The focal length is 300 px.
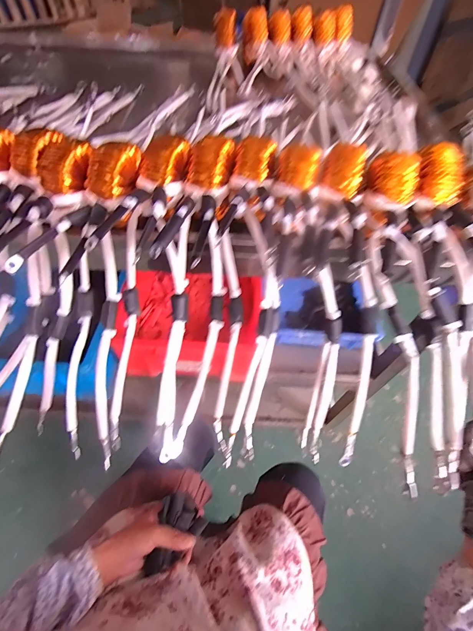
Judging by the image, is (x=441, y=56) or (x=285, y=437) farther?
(x=441, y=56)

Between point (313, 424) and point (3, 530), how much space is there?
1.205m

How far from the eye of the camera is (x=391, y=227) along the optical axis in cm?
30.5

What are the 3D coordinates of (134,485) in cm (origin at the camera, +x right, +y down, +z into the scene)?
(-16.4, 27.6, 48.3)

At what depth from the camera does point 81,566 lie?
1.216 feet

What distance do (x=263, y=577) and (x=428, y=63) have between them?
2.925m

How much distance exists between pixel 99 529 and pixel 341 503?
87.4 centimetres

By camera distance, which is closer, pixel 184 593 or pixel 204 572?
pixel 184 593

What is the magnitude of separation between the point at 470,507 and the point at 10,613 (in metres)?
0.493

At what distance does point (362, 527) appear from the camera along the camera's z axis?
40.93 inches

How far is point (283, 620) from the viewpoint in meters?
0.408

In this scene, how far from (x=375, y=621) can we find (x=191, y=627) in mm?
866

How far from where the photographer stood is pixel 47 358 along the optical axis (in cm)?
33.0

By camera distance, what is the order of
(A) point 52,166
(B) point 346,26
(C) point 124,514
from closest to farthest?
(A) point 52,166 < (C) point 124,514 < (B) point 346,26

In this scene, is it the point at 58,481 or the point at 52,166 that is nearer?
the point at 52,166

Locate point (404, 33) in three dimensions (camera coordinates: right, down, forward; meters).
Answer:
(1.069, -1.796, 1.904)

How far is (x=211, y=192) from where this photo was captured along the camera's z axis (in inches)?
13.55

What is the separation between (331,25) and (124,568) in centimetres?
113.2

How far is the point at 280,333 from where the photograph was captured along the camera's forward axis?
70.7 centimetres

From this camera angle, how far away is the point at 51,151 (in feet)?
1.097

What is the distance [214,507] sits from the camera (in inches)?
41.41

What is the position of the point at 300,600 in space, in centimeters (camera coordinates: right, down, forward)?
(9.2, 41.2, 43.1)

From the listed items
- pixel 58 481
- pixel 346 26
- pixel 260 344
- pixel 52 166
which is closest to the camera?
pixel 260 344
